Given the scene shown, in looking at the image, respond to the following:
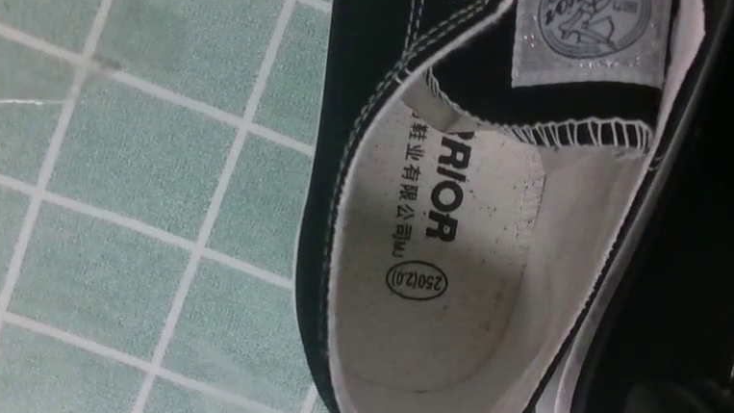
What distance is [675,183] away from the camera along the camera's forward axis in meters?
0.20

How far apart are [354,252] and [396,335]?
26 millimetres

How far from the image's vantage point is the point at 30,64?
25.5cm

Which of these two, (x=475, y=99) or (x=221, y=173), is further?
(x=221, y=173)

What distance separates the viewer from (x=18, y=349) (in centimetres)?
26.6

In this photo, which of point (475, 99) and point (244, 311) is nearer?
point (475, 99)

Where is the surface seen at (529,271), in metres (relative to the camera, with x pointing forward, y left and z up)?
(0.238, -0.044, -0.018)

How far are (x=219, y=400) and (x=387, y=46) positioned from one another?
139 mm

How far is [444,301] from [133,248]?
9.6cm

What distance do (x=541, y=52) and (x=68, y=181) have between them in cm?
15.3

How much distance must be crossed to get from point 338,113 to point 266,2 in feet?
0.23

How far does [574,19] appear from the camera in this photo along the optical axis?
0.17 m

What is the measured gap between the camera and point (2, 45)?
254 millimetres

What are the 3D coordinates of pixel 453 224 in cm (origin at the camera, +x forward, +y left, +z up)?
(24.1, -2.4, -0.5)

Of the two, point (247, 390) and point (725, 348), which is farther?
point (247, 390)

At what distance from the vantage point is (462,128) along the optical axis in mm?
229

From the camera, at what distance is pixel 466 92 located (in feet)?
0.62

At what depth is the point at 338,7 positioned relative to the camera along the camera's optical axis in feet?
0.71

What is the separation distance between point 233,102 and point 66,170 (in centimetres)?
5.4

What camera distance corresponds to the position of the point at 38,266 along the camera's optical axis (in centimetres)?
26.3

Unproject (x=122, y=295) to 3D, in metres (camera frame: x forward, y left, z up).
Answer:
(0.265, 0.075, -0.027)
